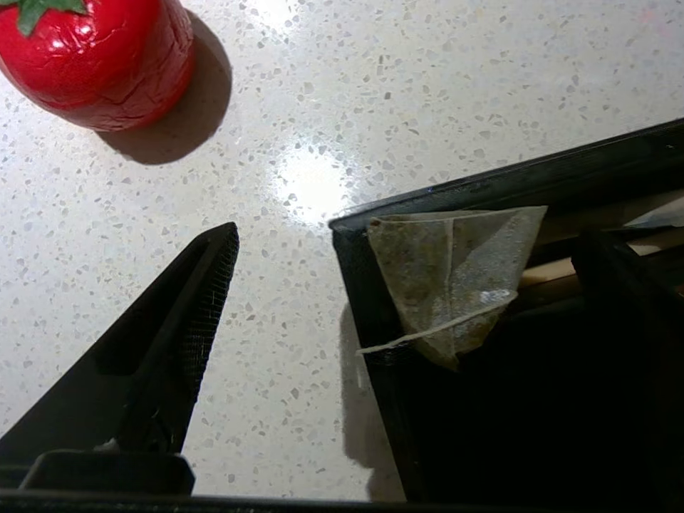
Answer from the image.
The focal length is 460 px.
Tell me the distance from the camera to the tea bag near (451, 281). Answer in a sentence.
The distance between the camera and the tea bag near (451, 281) comes out to 4.4 inches.

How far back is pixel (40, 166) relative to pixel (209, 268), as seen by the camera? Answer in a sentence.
The depth of pixel (40, 166) exceeds that of pixel (209, 268) by 5.3 inches.

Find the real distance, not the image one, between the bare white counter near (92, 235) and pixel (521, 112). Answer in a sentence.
In the real scene, the bare white counter near (92, 235) and pixel (521, 112) are separated by 8.4 inches, point to point.

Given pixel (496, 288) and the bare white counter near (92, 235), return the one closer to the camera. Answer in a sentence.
Of pixel (496, 288) and the bare white counter near (92, 235), the lower depth value goes to pixel (496, 288).

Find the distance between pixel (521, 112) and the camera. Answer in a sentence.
In this image, the depth of pixel (521, 112) is roughly 8.0 inches.

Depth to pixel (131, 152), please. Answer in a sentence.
The distance between the lens and pixel (131, 152) is 9.2 inches.

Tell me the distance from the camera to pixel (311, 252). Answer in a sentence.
Along the camera's viewing axis, pixel (311, 252) is 8.5 inches out.

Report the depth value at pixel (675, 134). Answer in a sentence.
Along the camera's viewing axis, pixel (675, 134) is 4.6 inches out.

